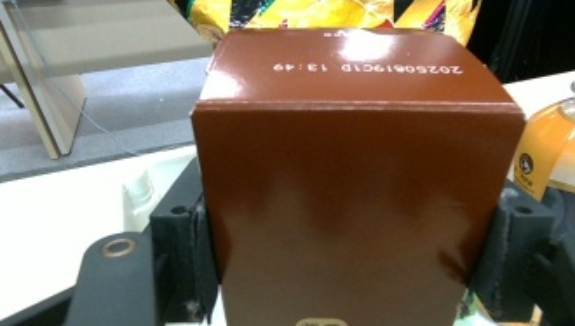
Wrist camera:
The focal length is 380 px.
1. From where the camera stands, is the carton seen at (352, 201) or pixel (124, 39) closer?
The carton seen at (352, 201)
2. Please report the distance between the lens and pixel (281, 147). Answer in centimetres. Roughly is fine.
Approximately 6 centimetres
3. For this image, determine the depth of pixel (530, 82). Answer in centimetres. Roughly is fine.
Approximately 52 centimetres
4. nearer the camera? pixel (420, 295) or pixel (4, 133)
Pixel (420, 295)
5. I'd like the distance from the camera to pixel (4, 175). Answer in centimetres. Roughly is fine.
Approximately 145 centimetres
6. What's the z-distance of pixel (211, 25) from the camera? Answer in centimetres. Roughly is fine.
Approximately 18 centimetres
